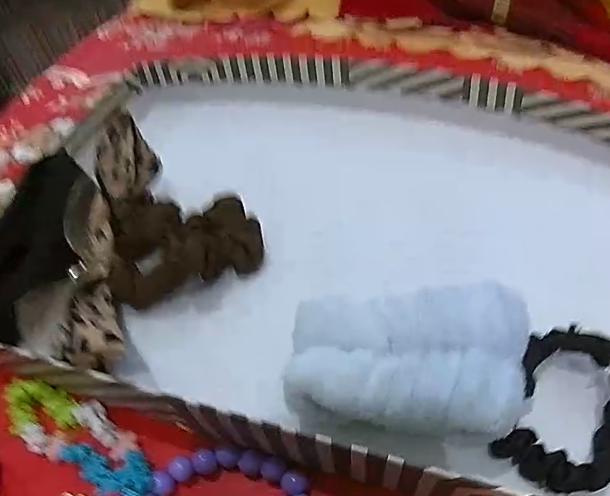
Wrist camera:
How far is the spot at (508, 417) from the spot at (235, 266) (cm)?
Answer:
Looks like 13.4 centimetres.
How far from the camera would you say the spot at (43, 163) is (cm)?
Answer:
Roughly 24.4 centimetres.
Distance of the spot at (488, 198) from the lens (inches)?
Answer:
It's 10.2 inches away.
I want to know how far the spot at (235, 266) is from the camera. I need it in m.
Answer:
0.230 metres or so.
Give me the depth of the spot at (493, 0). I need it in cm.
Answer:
It's 39.8 centimetres away.
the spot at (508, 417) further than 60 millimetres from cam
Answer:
Yes
